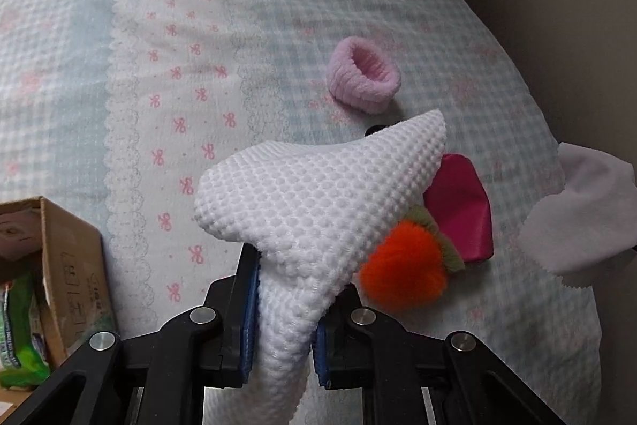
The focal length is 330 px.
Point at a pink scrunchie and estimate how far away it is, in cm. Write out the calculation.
Position in the image: (363, 78)
Edge pixels: (330, 57), (395, 94)
Span in the image = √((395 − 330)² + (94 − 57)²) = 75 px
Physical span ≈ 7.1 cm
Depth = focal length × physical span / span in the image = 330 × 7.1 / 75 = 31.2 cm
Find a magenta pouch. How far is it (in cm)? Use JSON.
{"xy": [465, 212], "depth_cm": 24.6}
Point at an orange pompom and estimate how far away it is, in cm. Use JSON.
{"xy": [406, 271], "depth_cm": 22.6}
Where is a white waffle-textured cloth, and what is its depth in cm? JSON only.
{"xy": [320, 212], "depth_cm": 8.8}
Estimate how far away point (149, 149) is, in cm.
29.1
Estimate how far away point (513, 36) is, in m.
0.510
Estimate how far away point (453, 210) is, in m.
0.252
